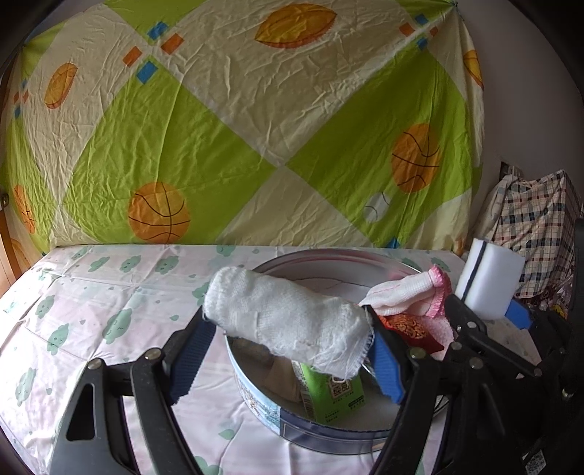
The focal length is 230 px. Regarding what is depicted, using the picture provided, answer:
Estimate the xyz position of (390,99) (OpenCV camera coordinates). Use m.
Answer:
(0.209, -0.300, 0.335)

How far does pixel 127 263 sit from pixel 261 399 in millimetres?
411

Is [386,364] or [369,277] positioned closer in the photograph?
[386,364]

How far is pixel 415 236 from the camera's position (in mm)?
484

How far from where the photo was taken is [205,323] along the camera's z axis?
9.6cm

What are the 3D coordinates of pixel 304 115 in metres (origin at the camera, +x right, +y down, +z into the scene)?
(0.033, -0.235, 0.340)

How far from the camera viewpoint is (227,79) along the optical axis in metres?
0.29

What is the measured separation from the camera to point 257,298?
0.10m

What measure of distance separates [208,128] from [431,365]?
0.41 metres

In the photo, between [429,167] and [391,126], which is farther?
[429,167]

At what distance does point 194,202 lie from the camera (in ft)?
1.31

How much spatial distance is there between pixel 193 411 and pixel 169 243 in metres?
0.38

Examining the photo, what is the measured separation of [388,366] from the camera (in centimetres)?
7.2

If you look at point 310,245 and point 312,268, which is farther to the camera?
point 310,245

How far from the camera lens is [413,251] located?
481mm

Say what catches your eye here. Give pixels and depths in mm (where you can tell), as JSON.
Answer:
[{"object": "rolled white cloth", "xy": [284, 318], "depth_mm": 92}, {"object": "cloud-print cover", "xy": [91, 310]}, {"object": "round metal tin", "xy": [328, 434], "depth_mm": 106}, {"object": "basketball-print sheet", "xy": [255, 128], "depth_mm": 343}, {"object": "pink-trimmed white cloth", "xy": [405, 296], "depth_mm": 197}]

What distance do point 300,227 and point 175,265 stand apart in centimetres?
26.7

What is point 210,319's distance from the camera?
0.325 feet
